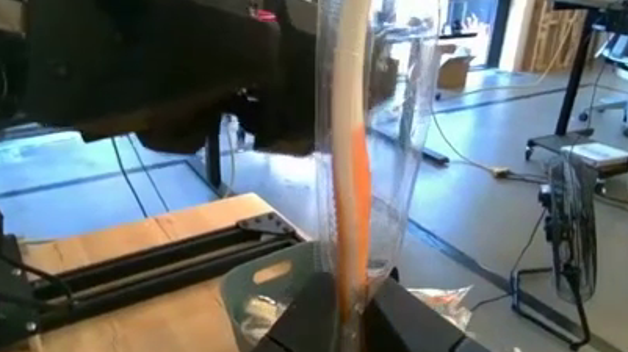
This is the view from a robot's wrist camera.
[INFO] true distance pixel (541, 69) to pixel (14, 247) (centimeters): 565.3
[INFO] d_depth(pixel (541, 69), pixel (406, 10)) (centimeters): 530.3
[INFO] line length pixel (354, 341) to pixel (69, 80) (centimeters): 11.1
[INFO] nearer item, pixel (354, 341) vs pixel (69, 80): pixel (354, 341)
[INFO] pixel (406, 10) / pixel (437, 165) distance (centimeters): 316.5
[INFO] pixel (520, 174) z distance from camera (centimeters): 303.2
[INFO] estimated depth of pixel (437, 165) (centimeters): 317.2
